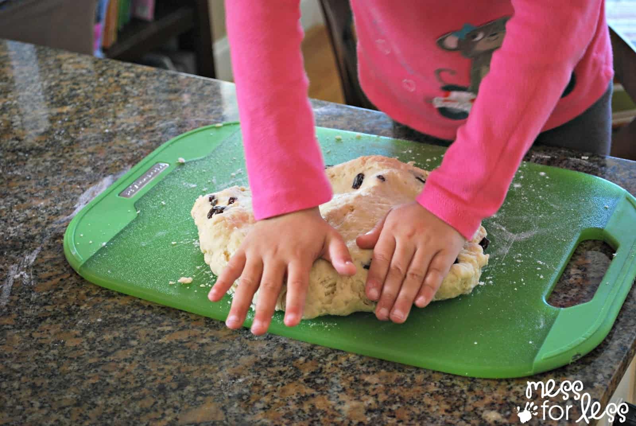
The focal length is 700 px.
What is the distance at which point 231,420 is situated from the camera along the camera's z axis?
0.67 m

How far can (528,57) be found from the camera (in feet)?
2.62

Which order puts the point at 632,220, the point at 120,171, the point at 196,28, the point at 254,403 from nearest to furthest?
the point at 254,403
the point at 632,220
the point at 120,171
the point at 196,28

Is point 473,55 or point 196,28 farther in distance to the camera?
point 196,28

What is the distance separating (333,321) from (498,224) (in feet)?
0.94

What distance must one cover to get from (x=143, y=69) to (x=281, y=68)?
25.3 inches

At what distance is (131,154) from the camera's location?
1146 millimetres

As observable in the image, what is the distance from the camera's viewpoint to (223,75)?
3.22 meters

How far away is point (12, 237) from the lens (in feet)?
3.15

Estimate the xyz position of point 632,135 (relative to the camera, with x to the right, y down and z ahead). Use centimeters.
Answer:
(59, -14, 130)

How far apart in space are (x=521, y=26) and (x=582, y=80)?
1.10 ft

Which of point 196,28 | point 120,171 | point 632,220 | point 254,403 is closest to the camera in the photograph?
point 254,403

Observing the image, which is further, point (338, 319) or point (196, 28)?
point (196, 28)

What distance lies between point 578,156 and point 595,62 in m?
0.15

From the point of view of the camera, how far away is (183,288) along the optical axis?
2.74 ft

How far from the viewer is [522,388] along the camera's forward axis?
0.69 m

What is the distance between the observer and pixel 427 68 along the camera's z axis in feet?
3.60

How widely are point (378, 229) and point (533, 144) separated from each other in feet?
1.40

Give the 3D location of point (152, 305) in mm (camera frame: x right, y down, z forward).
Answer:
(-197, 110, 831)

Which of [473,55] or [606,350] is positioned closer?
[606,350]

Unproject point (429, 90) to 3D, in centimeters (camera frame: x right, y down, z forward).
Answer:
(18, -20, 112)

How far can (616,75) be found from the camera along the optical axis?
130 cm

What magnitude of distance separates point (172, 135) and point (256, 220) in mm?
420
